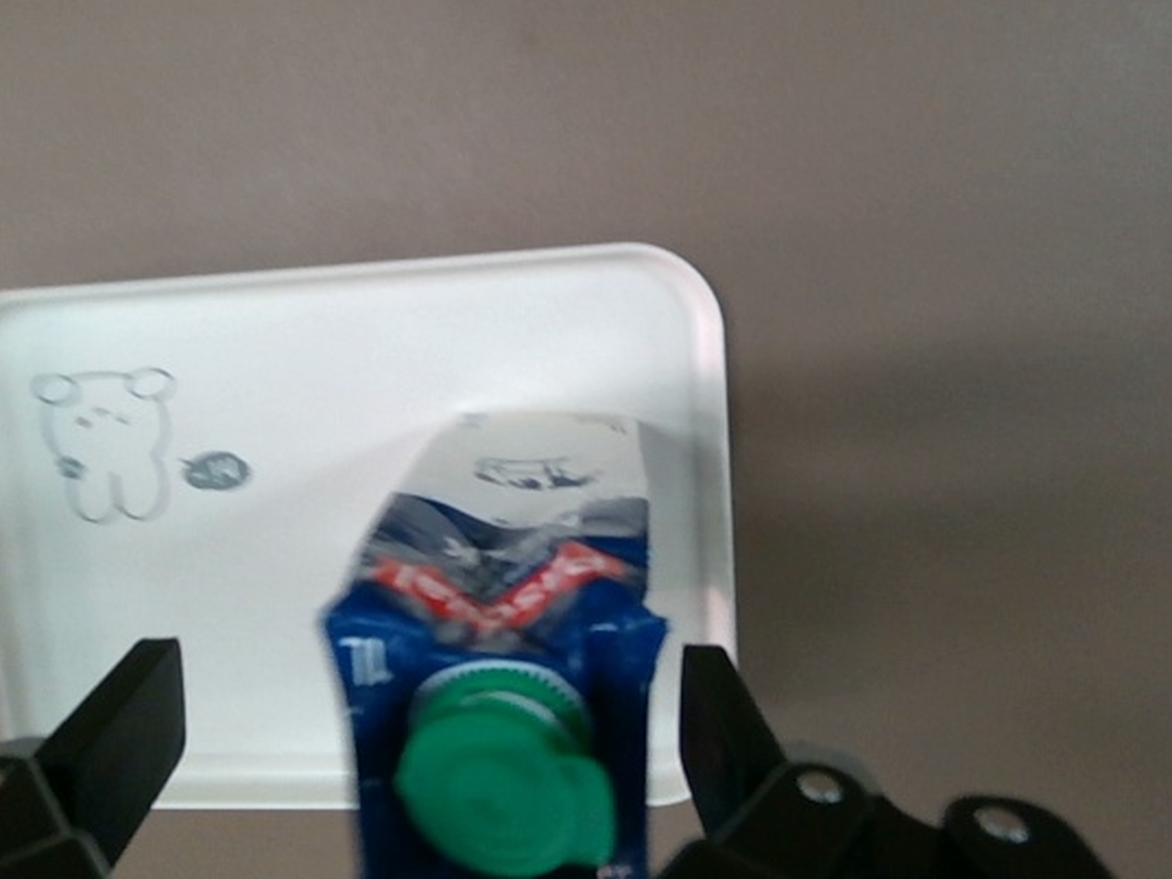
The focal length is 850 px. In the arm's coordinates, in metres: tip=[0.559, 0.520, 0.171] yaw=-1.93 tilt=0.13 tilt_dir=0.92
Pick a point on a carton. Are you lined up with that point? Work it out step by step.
Carton: pixel (503, 672)
Going straight down, the gripper lands at: (440, 666)
Gap right in the picture: about 0.014 m
Gap up in the picture: about 0.008 m
Picture right, in the arm's axes = (cos(yaw), sin(yaw)) = (cos(-1.93), sin(-1.93)) = (-0.352, -0.936)
Picture up, in the arm's axes = (-sin(yaw), cos(yaw)) = (0.936, -0.352)
Move = gap right * picture right + gap up * picture up = 0.014 * (-0.352, -0.936) + 0.008 * (0.936, -0.352) = (0.003, -0.016) m
Goal = tip + move = (0.559, 0.520) + (0.003, -0.016) = (0.562, 0.504) m
Length of the move = sqrt(0.003^2 + (-0.016)^2) = 0.016 m
Lined up (within 0.02 m)? 0.016 < 0.02, so yes
